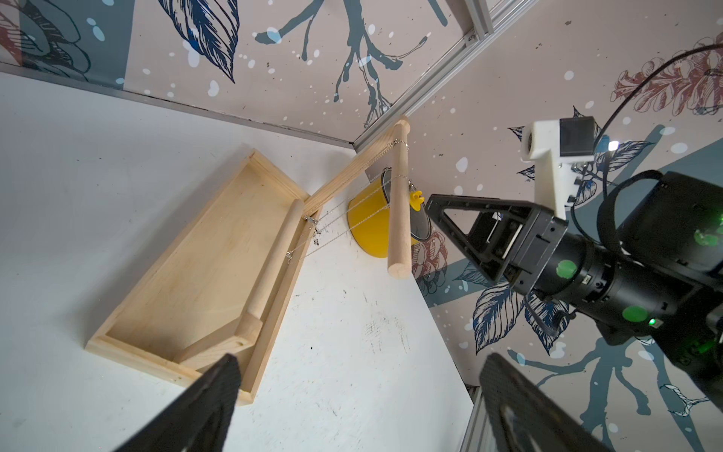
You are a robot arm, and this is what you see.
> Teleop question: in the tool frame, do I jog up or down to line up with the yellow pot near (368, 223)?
To aim directly at the yellow pot near (368, 223), the end effector must shift, in its own frame, down.
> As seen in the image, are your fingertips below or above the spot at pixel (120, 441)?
The fingertips appear above the spot at pixel (120, 441) in the image.
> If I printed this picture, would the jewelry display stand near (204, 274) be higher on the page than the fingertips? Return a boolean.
True.
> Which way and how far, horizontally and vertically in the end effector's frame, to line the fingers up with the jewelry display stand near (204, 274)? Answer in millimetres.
Move 193 mm to the left and 109 mm down.
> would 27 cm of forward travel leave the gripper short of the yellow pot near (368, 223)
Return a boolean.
True
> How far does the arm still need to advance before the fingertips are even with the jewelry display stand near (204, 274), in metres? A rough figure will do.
Looks like 0.19 m.
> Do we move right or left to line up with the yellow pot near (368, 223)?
Right, I think.
